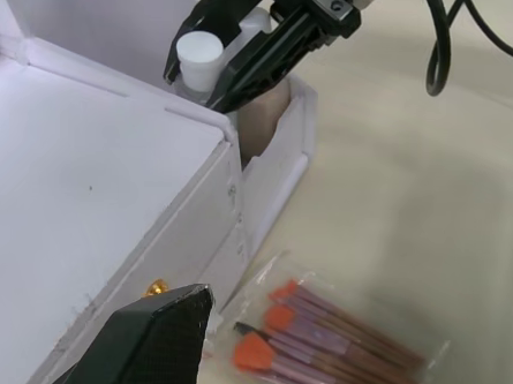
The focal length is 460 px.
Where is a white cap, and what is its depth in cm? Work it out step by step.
Position in the image: (198, 49)
Edges: (180, 61), (223, 61)
Size in pixels = 223 - 180 = 43 px
True size ≈ 2.1 cm
Depth = focal length × true size / size in pixels = 460 × 2.1 / 43 = 22.5 cm
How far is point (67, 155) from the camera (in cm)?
19.3
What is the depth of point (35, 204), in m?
0.18
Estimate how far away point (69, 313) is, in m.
0.15
